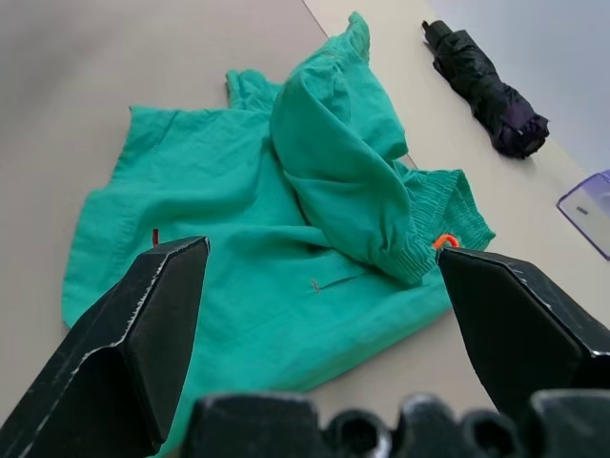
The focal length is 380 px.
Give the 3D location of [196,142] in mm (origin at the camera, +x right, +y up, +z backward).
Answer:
(-79, 64, -281)

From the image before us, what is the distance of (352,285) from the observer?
0.249 m

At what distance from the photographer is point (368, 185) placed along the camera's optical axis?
0.247 m

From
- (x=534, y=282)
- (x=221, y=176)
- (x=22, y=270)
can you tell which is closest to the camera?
(x=534, y=282)

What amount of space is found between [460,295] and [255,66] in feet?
1.196

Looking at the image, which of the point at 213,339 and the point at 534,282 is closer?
the point at 534,282

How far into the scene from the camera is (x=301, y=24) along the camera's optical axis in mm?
488

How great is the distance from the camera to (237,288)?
0.733ft

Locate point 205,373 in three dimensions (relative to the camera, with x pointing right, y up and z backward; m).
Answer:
(-0.048, -0.072, -0.187)

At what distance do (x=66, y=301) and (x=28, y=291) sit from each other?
3.0cm

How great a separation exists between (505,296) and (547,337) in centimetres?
1.2

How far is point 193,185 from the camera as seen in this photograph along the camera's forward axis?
257 mm

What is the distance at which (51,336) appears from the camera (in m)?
0.185

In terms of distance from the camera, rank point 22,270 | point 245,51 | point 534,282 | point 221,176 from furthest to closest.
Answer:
point 245,51 > point 221,176 > point 22,270 > point 534,282

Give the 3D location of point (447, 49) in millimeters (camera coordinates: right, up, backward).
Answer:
(194, 239, -498)

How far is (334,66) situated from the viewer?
0.268 metres

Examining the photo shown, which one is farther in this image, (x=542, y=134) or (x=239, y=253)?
(x=542, y=134)

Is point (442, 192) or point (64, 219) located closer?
point (64, 219)

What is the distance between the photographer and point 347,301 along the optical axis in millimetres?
242

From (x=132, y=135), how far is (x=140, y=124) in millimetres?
12

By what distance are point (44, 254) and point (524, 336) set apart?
232 mm

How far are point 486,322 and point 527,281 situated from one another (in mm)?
15

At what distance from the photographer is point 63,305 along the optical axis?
18.1 cm
